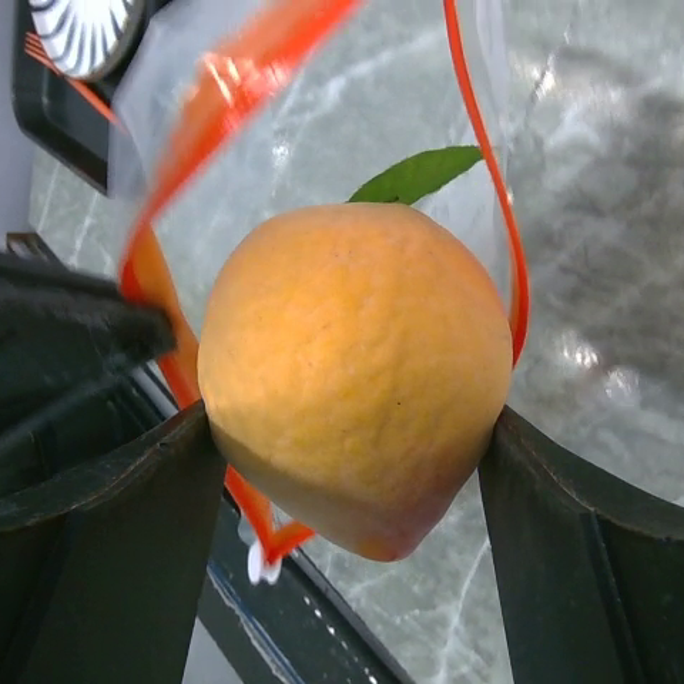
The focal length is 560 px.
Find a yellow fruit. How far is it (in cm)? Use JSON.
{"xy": [355, 355], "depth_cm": 10.5}
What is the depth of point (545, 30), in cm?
22.4
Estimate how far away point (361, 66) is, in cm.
28.7
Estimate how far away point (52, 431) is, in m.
0.44
